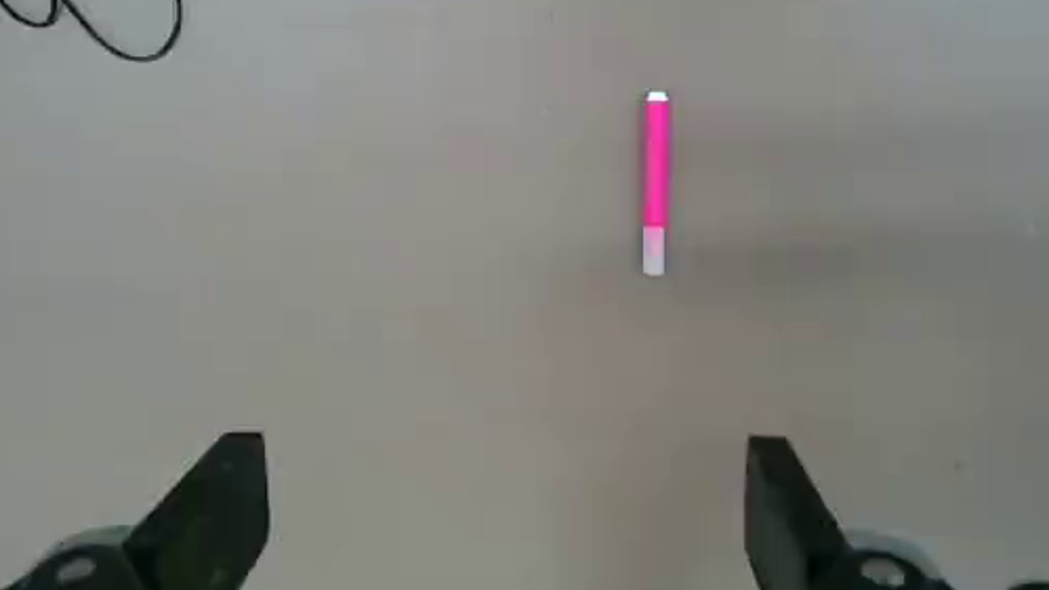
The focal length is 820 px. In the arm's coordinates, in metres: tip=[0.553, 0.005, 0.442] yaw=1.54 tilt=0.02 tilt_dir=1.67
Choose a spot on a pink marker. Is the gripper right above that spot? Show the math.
Pink marker: pixel (654, 185)
Where the gripper would land: (543, 177)
Gap right in the picture: about 0.079 m
Gap up in the picture: about -0.005 m
Picture right, in the arm's axes = (cos(yaw), sin(yaw)) = (cos(1.54), sin(1.54)) = (0.031, 1.000)
Picture up, in the arm's axes = (-sin(yaw), cos(yaw)) = (-1.000, 0.031)
Move = gap right * picture right + gap up * picture up = 0.079 * (0.031, 1.000) + (-0.005) * (-1.000, 0.031) = (0.007, 0.079) m
Target = tip + move = (0.553, 0.005) + (0.007, 0.079) = (0.560, 0.084) m
Distance to move = sqrt(0.007^2 + 0.079^2) = 0.079 m
Lined up (within 0.02 m)? 0.079 >= 0.02, so no
